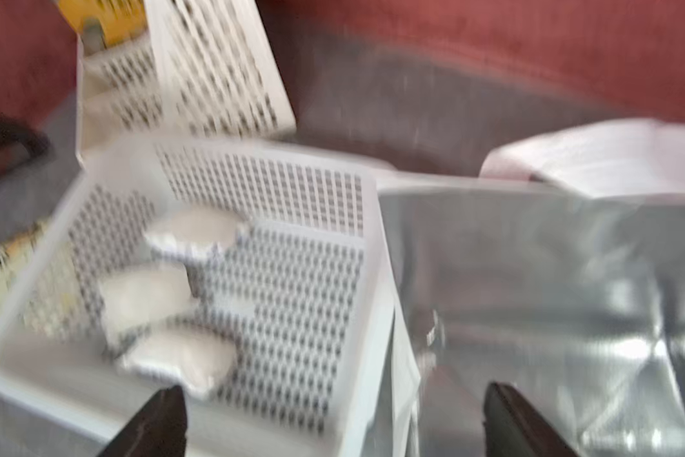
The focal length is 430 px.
how far forward must the claw go to be level with the white perforated basket located at [299, 294]
(in cm)
about 30.3 cm
Give me the side offset to the white perforated basket located at [299, 294], measured from the fingertips. (in cm)
left: 3.5 cm
